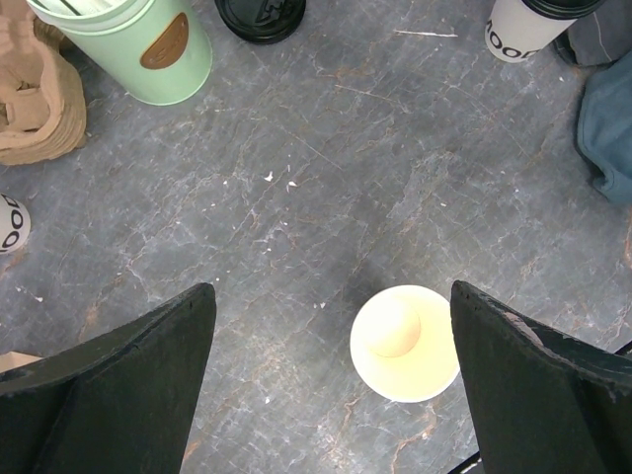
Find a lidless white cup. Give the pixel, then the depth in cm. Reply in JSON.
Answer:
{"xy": [402, 342], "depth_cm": 34.4}

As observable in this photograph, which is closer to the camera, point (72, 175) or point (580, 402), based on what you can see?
point (580, 402)

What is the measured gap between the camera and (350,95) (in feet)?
1.495

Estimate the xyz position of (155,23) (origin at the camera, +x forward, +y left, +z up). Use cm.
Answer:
(34.8, 12.9, 17.2)

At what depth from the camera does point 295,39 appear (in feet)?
1.521

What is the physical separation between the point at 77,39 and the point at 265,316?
0.951 ft

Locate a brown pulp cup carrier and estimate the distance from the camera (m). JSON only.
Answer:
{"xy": [5, 83], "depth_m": 0.420}

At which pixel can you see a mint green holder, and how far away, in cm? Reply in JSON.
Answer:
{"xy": [137, 44], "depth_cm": 35.4}

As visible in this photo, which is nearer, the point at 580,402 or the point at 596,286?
the point at 580,402

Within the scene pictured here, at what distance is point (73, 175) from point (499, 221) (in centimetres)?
45.1

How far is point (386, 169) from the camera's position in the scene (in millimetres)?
447

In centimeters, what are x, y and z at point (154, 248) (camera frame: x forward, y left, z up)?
(45.0, 16.7, -1.2)

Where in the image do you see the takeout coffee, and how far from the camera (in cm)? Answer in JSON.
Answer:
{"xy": [523, 27], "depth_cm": 37.9}

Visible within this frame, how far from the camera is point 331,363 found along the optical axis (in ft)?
1.418

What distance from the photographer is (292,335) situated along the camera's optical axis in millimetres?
436

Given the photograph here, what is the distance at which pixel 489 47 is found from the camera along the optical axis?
0.451 m

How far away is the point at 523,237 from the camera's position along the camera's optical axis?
0.435 m

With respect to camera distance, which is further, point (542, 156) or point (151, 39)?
point (542, 156)

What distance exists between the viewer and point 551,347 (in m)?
0.086

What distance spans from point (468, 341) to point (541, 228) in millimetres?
365

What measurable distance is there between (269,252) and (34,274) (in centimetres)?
24.5
